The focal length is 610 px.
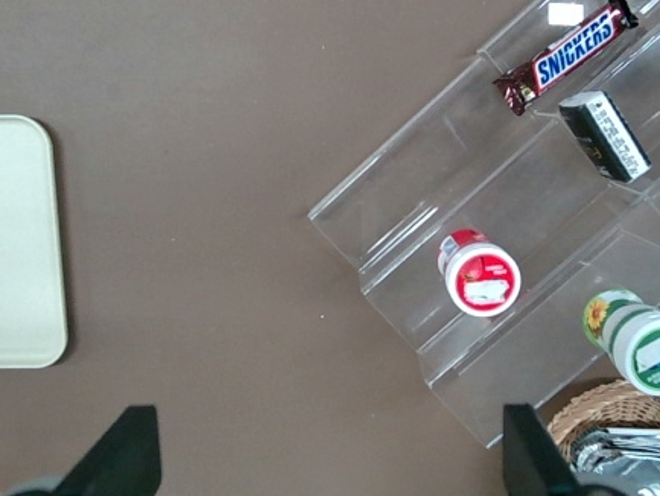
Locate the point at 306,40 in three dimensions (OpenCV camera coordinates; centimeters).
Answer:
(-2.3, -20.2, 57.8)

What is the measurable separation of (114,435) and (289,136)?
19.45 inches

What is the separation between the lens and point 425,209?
599mm

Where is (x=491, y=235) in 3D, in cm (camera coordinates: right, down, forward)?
(16.3, -1.3, 59.8)

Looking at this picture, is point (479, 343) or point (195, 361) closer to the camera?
point (479, 343)

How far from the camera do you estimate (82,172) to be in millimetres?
627

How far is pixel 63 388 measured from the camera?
2.231ft

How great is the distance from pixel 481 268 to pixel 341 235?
9.11 inches

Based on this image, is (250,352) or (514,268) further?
(250,352)

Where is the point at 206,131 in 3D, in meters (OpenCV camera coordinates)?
(-0.124, -0.117, 0.607)

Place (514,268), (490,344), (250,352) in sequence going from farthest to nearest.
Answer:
(250,352) > (490,344) > (514,268)

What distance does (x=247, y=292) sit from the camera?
0.639m

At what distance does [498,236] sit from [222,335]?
0.304 m

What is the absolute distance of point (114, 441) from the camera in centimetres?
12.8

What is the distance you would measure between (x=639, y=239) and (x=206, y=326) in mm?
430

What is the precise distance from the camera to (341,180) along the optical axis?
1.988 ft

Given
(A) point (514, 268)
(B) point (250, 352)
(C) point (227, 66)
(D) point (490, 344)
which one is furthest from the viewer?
(B) point (250, 352)

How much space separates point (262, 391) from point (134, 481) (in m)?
0.539

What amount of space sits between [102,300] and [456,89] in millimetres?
424

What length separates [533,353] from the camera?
0.537 m

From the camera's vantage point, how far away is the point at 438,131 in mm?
584

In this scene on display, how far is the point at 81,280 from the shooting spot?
25.70 inches
